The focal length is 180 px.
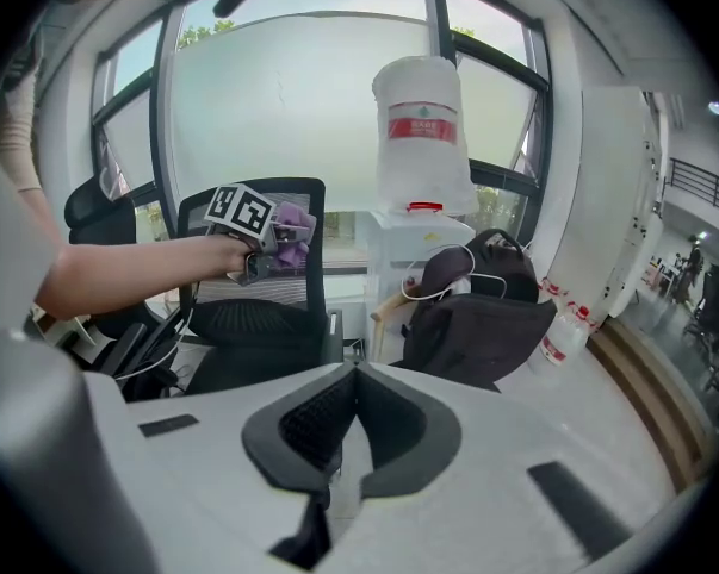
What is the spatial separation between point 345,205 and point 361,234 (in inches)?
11.79

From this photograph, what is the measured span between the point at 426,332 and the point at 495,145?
55.08 inches

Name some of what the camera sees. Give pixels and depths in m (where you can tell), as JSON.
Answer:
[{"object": "water dispenser", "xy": [419, 131]}, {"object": "black backpack", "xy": [484, 322], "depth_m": 0.273}]

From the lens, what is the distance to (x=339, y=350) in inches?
14.64

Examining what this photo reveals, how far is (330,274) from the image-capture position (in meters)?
1.193

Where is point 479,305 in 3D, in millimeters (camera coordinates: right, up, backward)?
(199, -33, -268)

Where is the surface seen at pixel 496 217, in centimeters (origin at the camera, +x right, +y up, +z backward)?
(111.0, 54.5, -118.9)

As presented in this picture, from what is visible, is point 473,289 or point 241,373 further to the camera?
point 241,373

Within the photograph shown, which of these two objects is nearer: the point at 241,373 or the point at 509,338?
the point at 509,338

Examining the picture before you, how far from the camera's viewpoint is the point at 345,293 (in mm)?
1014

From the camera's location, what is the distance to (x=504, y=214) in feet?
3.873

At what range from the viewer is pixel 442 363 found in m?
0.336

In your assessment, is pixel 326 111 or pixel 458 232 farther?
pixel 326 111

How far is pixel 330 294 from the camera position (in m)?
1.002

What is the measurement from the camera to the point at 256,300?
1.520ft

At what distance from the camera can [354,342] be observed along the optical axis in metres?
1.081

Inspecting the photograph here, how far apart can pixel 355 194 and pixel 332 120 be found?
17.40 inches

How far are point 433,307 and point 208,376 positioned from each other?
28.12 inches
